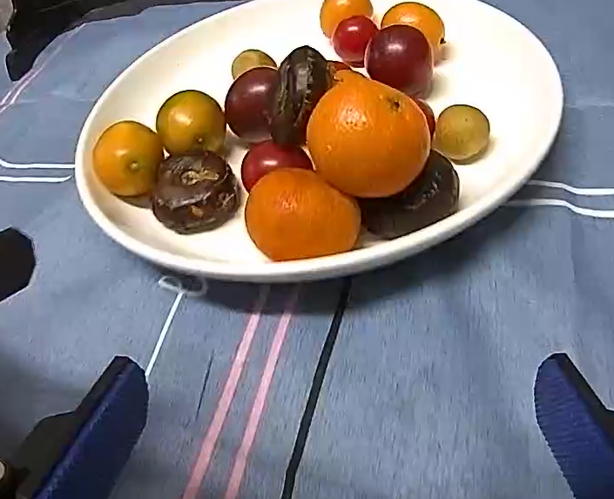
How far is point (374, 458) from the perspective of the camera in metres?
0.167

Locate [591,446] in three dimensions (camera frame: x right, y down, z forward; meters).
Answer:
(0.050, 0.036, 0.082)

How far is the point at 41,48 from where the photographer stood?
49.6 cm

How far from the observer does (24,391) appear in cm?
21.3

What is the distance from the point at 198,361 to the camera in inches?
8.18

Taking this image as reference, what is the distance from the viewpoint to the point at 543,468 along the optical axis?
14.9cm

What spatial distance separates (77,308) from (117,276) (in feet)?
0.082

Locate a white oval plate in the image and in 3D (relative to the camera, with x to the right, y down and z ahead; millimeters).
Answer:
[515, 57], at (113, -104, 263)

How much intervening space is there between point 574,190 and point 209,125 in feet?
0.578

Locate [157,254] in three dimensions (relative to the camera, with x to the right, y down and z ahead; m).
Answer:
(-0.057, 0.002, 0.200)

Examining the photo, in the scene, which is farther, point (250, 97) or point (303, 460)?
point (250, 97)

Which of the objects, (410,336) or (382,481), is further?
(410,336)

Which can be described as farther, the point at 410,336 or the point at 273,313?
the point at 273,313

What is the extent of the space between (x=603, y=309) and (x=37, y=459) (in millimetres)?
187

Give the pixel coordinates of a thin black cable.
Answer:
(321, 362)

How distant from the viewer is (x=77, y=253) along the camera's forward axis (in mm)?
262

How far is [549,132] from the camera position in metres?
0.204

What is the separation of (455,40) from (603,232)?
161 millimetres

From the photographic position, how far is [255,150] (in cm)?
23.6
